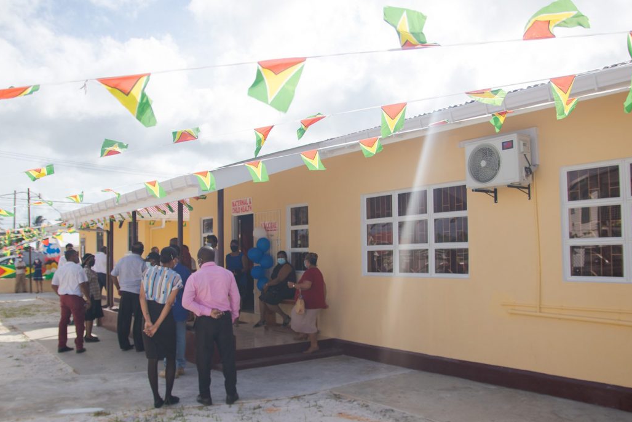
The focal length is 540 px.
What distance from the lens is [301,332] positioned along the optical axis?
819 centimetres

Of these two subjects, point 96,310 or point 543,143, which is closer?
point 543,143

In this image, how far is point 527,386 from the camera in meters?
5.98

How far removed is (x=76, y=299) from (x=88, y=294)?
46 cm

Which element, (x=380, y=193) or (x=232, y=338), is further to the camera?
(x=380, y=193)

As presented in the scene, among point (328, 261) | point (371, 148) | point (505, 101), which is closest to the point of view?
point (505, 101)

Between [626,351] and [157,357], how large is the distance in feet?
15.3

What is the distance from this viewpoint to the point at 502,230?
20.9ft

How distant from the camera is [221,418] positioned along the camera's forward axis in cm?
526

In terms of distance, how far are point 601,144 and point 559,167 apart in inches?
18.9

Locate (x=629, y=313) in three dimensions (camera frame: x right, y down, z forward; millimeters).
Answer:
(3024, 988, 5236)

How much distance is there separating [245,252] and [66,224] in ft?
26.5

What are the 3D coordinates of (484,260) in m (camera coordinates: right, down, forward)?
(2.03, 0.60, 6.55)

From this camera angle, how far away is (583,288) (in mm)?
5629

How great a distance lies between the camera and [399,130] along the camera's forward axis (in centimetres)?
602

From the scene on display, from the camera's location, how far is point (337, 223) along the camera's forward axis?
869 centimetres

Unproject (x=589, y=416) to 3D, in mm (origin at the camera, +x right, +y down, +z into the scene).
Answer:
(2585, 1935, 5109)

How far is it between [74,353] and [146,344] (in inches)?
152

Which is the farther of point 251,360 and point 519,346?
point 251,360

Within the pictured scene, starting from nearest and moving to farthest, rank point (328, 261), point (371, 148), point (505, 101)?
point (505, 101)
point (371, 148)
point (328, 261)

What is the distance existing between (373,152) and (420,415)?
318 cm

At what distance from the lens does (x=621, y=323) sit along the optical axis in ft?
17.2

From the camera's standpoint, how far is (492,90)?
17.7ft
